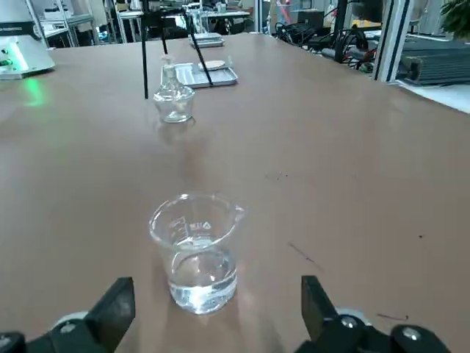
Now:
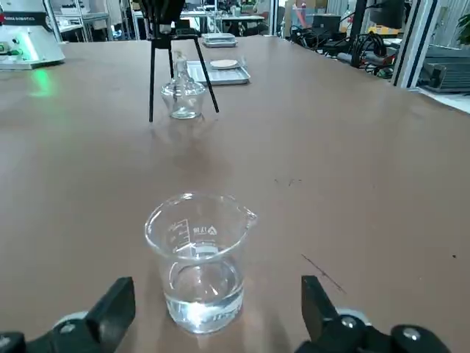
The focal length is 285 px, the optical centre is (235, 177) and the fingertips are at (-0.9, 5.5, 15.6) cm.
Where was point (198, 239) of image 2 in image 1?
[195, 234]
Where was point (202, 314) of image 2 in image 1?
[202, 298]
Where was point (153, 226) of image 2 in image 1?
[155, 223]
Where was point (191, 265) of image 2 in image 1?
[190, 255]
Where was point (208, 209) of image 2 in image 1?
[202, 207]
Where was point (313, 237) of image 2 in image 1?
[299, 228]
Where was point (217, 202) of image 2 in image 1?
[210, 201]
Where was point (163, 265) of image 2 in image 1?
[166, 257]
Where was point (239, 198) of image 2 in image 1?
[230, 195]
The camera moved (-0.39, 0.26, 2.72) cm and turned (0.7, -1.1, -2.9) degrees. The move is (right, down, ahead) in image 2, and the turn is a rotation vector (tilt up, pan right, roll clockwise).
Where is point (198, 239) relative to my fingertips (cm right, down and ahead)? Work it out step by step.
Match in image 1: (195, 234)
Lens distortion: small
With the camera's turn undone = (195, 234) rotated by (-0.7, 1.1, 2.9) degrees = (198, 236)
Shift in y = 236 − 239 = -3 px, too small to triangulate
Estimated depth ≈ 19.7 cm
Right of the camera = (x − centre x) × depth ÷ focal length = (198 − 235) × 19.7 ÷ 285 = -2.6 cm
Down from the camera = (y − centre y) × depth ÷ focal length = (239 − 177) × 19.7 ÷ 285 = 4.3 cm
Offset = (right, down, depth) − fingertips = (-2.6, 4.3, 19.7) − (-0.9, 5.5, 15.6) = (-1.7, -1.2, 4.1) cm
If I closed now, would that point be between the fingertips? no
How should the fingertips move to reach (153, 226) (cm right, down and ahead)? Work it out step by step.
Match in image 1: (155, 223)
Lens distortion: small
With the camera's turn undone = (155, 223) rotated by (-0.7, 1.1, 2.9) degrees = (158, 222)
Shift in x = 158 − 153 = 5 px, too small to triangulate
Estimated depth ≈ 17.2 cm
Right of the camera = (x − centre x) × depth ÷ focal length = (153 − 235) × 17.2 ÷ 285 = -4.9 cm
Down from the camera = (y − centre y) × depth ÷ focal length = (226 − 177) × 17.2 ÷ 285 = 3.0 cm
Offset = (right, down, depth) − fingertips = (-4.9, 3.0, 17.2) − (-0.9, 5.5, 15.6) = (-4.0, -2.5, 1.6) cm
If I closed now, would that point be between the fingertips? no
